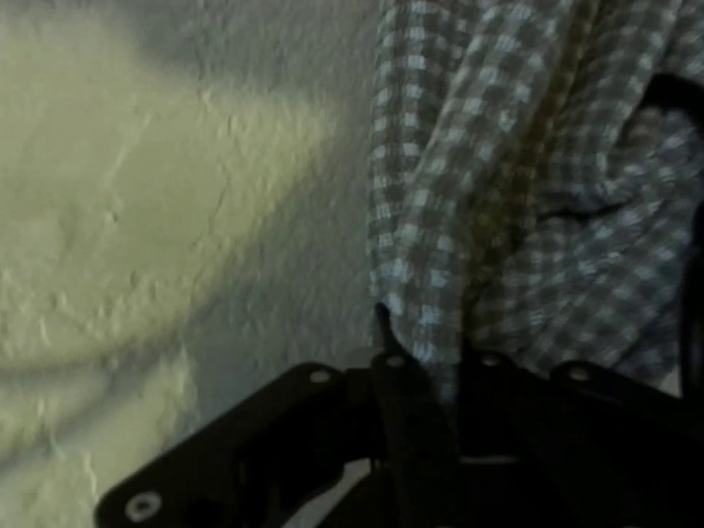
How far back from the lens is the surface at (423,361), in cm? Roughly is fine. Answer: 13 centimetres
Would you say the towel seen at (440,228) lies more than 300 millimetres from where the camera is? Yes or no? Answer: No
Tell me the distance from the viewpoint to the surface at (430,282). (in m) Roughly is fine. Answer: 0.13 metres
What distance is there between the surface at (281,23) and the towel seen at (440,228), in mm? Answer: 82 millimetres
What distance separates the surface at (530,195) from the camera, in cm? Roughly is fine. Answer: 16 centimetres
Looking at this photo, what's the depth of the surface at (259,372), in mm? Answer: 160 millimetres
